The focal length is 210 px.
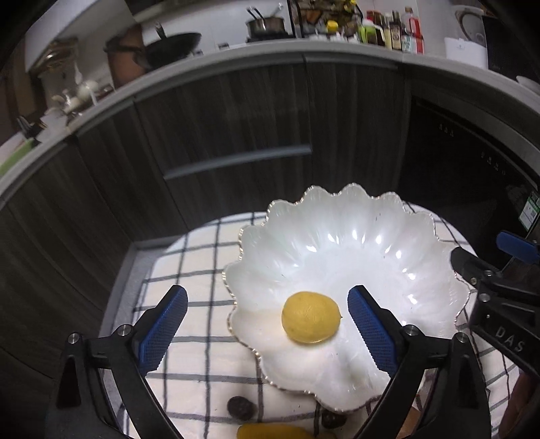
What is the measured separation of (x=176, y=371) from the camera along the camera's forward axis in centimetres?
19.6

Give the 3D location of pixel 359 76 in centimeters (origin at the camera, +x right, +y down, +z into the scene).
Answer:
(31.1, -52.0, 51.0)

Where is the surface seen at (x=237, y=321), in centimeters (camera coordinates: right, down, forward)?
(-2.9, 8.9, 18.5)

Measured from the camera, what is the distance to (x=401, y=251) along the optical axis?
0.840ft

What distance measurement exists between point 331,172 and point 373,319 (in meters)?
0.79

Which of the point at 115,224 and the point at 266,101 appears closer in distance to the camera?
the point at 266,101

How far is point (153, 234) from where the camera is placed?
3.175 ft

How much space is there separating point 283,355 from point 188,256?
22.9cm

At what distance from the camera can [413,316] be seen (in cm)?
19.5

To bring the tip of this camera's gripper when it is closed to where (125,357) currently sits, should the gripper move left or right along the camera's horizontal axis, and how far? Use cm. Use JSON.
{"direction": "left", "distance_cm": 4.9}

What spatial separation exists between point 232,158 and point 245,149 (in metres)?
0.06

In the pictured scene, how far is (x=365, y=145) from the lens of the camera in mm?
701

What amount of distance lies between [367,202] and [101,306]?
3.478 ft

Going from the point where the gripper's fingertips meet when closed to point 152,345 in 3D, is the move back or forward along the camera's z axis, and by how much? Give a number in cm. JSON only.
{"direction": "back", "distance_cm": 6.6}

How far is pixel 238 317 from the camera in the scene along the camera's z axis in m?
0.19

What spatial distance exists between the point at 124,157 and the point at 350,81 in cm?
89.0

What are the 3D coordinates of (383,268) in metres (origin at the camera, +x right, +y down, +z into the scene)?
(0.165, 0.055, 0.257)

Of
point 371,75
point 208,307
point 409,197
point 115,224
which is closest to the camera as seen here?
point 208,307

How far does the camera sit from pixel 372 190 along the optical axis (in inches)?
33.56

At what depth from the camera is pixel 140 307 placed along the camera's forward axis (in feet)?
0.88

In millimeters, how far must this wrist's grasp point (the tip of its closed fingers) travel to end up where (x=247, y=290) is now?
108

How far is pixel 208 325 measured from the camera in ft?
0.80

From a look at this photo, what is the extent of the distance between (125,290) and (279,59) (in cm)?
121.3

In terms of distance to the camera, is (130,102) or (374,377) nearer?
(374,377)

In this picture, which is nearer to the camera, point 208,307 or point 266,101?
point 208,307

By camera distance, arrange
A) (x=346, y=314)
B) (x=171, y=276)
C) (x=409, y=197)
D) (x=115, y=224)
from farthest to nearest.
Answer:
(x=115, y=224) > (x=409, y=197) > (x=171, y=276) > (x=346, y=314)

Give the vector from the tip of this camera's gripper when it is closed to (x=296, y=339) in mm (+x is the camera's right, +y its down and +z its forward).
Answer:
(30, 77, 58)
